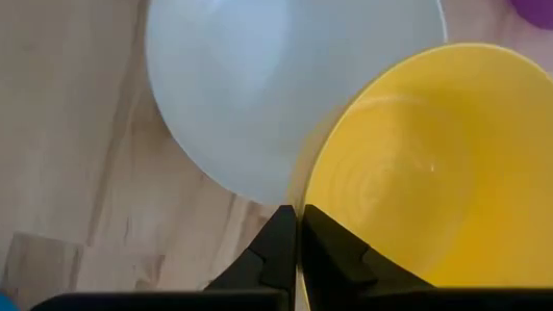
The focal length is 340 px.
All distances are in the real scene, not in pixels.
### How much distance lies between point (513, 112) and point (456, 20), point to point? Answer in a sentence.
The direct distance between point (513, 112) and point (456, 20) works out to 0.157 m.

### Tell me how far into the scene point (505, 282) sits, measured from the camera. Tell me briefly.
Along the camera's viewing axis, point (505, 282) is 0.139 m out.

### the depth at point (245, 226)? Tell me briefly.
Along the camera's viewing axis, point (245, 226) is 0.228 m out.

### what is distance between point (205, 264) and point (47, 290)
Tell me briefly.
Going straight from point (205, 264) to point (47, 290) covers 0.096 m.

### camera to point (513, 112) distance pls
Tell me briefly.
Looking through the camera, point (513, 112) is about 0.135 m away.

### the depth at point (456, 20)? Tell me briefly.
The range from the camera to point (456, 20) is 0.260 m.

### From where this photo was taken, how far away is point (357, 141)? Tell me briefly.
Point (357, 141) sits 0.144 m from the camera.

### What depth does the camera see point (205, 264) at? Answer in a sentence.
Relative to the camera, point (205, 264) sits at a depth of 0.223 m.

